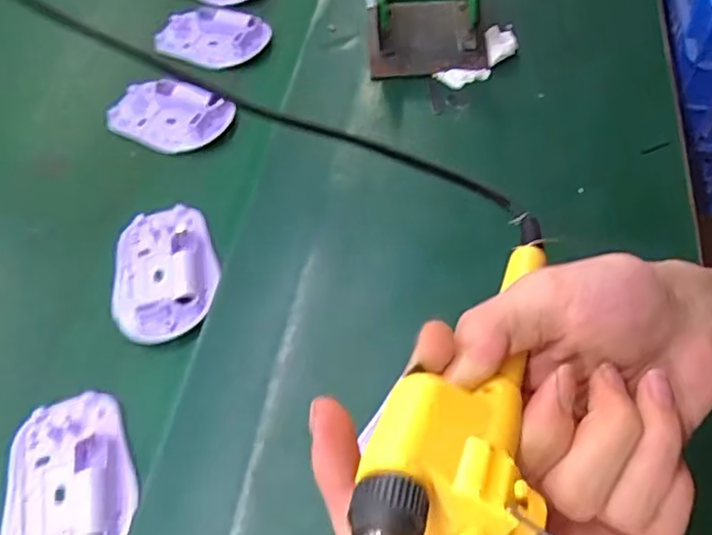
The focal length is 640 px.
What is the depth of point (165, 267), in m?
0.396
